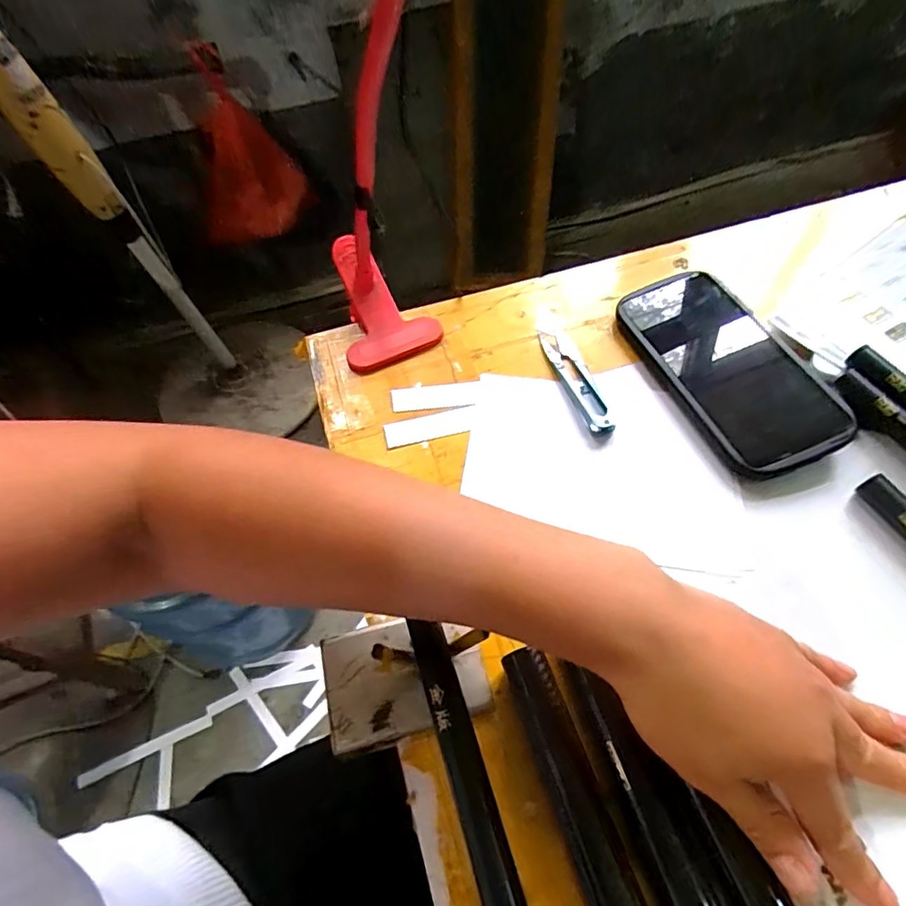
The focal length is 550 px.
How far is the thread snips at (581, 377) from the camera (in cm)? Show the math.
Endpoints: (545, 332), (607, 435)
Physical size ≈ 8.4 cm
Apparent size = sqrt((607 - 545)^2 + (435 - 332)^2) = 120 px
Distance from the camera = focal length * physical size / apparent size = 550 * 8.4 / 120 = 38.5 cm
